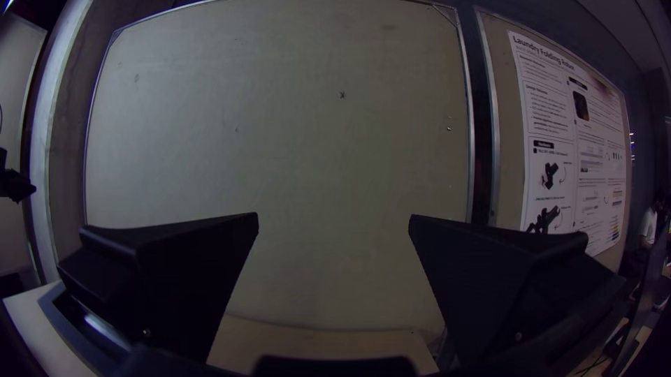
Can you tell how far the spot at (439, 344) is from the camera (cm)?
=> About 55.7 cm
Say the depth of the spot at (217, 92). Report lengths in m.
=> About 0.638 m
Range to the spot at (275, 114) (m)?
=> About 0.629 m
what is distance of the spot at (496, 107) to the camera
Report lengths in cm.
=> About 59.4 cm
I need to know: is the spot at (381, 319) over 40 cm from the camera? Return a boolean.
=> True
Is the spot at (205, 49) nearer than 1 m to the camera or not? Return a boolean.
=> True
